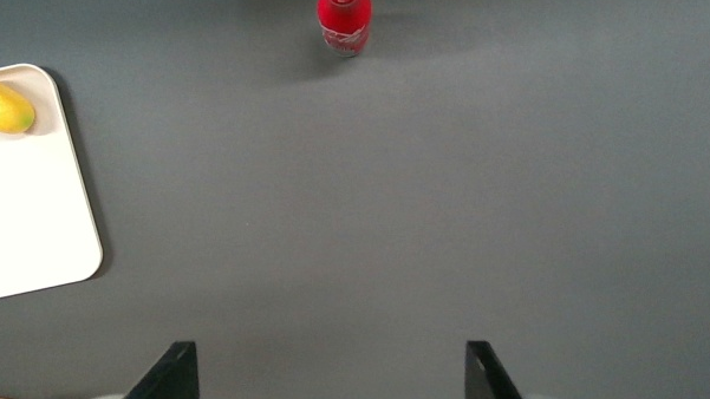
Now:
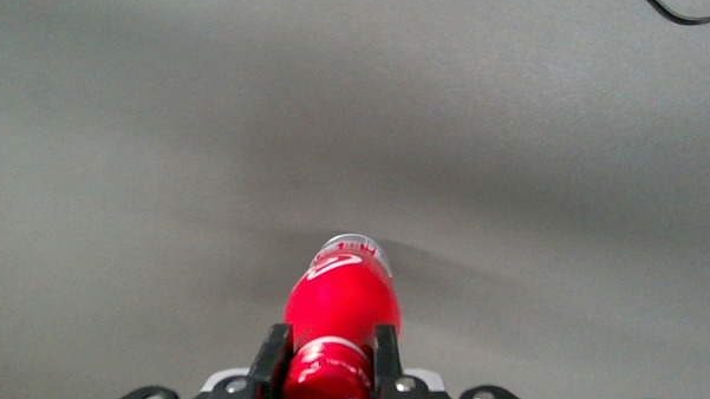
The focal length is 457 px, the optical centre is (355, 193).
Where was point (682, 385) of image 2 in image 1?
[537, 47]
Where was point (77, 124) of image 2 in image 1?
[126, 30]
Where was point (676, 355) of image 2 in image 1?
[528, 31]
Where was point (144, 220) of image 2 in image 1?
[191, 73]
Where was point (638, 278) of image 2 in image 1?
out of view
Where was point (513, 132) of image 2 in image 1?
out of view
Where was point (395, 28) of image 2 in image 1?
out of view
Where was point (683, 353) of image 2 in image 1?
[531, 28]
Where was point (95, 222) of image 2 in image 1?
[160, 87]
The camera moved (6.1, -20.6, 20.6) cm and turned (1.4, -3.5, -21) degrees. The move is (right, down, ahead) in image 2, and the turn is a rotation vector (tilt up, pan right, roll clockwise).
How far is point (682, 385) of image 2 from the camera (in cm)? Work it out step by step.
Match in image 1: (537, 47)
Lens distortion: small
Without the rotation = (537, 47) rotated by (-1.4, 3.5, 21) degrees = (608, 136)
Parallax in y = 136 - 385 = -249 px
Pixels from centre = 136 - 193 = -57 px
Depth = (focal length · move down - pixels from centre · move ahead) / parallax = (457 · (-20.6) - (-57) · 20.6) / (-249) = (-9414.2 - (-1174.2)) / (-249) = -8240 / (-249) = 33.1 cm
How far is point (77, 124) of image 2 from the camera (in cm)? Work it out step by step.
Match in image 1: (126, 30)
Lens distortion: small
Without the rotation = (126, 30) rotated by (-1.4, 3.5, 21) degrees = (230, -18)
Parallax in x = 230 - 77 = 153 px
Pixels from centre = 230 - 355 = -125 px
Depth = (focal length · move right - pixels from centre · move ahead) / parallax = (457 · 6.1 - (-125) · 20.6) / 153 = (2787.7 - (-2575)) / 153 = 5362.7 / 153 = 35.1 cm
